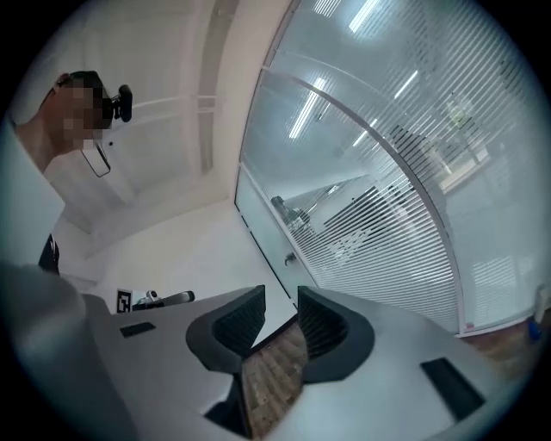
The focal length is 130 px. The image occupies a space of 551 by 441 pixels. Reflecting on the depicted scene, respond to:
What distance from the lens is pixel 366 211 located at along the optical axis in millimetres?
574

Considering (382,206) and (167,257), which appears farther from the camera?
(167,257)

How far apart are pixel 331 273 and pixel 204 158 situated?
8.770 ft

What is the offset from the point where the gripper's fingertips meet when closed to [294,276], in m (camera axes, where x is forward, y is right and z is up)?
(1.352, 0.199, -0.601)

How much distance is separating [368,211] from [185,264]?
2.21 meters

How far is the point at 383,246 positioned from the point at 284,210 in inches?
30.68

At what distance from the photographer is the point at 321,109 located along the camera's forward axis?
530 millimetres

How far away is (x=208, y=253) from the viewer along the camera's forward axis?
70.05 inches

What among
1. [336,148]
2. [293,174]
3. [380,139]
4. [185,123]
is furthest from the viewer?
[185,123]

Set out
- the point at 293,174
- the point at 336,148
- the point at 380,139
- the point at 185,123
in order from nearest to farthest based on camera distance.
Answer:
the point at 380,139, the point at 336,148, the point at 293,174, the point at 185,123

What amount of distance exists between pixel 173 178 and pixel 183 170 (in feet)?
0.92

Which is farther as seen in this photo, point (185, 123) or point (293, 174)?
point (185, 123)

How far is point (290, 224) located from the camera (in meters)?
1.12

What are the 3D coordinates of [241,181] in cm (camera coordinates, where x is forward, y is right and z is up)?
(165.5, -48.4, 52.8)

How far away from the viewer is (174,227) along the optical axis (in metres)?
1.78

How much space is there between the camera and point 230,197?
2141 mm

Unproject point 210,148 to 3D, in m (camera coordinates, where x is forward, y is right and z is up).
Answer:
(2.031, -1.226, 1.318)

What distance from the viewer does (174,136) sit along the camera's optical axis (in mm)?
1445

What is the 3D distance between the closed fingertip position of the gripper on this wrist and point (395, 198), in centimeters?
62.4

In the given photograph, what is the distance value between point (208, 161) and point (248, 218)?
1.48 m

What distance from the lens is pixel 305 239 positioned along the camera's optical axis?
1042 millimetres

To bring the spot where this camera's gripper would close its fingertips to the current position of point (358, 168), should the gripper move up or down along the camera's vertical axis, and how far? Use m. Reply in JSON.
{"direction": "up", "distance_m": 0.299}

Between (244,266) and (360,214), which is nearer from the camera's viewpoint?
(360,214)

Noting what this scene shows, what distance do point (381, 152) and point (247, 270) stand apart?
6.395 ft

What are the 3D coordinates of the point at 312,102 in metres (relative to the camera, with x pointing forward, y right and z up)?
(0.545, 0.190, 0.637)

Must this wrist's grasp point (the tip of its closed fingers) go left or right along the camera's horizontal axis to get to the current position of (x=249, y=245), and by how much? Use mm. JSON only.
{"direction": "left", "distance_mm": 441}

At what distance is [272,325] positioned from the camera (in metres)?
1.57
